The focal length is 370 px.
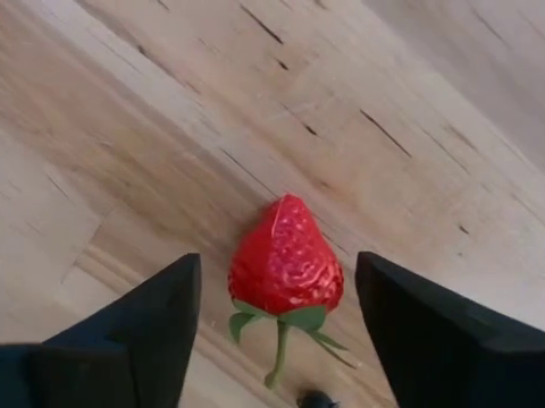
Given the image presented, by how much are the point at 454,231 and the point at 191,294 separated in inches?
3.35

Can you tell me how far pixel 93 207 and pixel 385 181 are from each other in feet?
0.309

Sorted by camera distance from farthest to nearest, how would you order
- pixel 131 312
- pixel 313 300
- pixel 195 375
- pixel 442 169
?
pixel 195 375 → pixel 442 169 → pixel 313 300 → pixel 131 312

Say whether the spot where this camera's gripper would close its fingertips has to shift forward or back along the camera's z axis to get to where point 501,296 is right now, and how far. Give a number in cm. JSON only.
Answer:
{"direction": "forward", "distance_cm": 2.0}

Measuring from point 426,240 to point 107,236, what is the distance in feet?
0.347

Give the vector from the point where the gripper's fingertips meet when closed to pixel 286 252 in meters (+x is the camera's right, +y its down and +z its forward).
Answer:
(0.000, -0.006, -0.015)

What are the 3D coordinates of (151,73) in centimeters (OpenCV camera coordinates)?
(-3.5, -3.8, 10.3)

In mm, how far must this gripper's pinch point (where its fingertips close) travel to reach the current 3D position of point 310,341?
42

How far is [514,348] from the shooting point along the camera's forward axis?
58mm

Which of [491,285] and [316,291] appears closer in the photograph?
[316,291]

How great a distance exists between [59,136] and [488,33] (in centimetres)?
12.7

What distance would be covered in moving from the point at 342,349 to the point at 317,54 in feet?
0.333

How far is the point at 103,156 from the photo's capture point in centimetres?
11.2

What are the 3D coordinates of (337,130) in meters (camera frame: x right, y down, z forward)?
(0.019, -0.022, 0.110)

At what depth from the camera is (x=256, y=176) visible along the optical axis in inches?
4.46

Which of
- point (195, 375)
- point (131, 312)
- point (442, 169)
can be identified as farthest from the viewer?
point (195, 375)

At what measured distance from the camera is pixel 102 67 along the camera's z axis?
102mm

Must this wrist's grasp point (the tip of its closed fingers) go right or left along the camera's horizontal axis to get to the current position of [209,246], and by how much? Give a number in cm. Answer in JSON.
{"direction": "left", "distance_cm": 2.4}

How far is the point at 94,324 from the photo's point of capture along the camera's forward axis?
62mm

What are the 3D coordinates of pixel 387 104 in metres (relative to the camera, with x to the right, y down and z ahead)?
(0.033, -0.029, 0.108)

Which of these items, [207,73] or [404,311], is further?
[207,73]

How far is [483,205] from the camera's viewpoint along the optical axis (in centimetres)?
11.8

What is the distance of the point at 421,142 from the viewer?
0.366 feet

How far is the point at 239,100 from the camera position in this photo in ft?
0.349

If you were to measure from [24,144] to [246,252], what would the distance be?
7.9 cm

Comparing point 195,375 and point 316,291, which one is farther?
point 195,375

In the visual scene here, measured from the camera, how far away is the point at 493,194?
4.62 inches
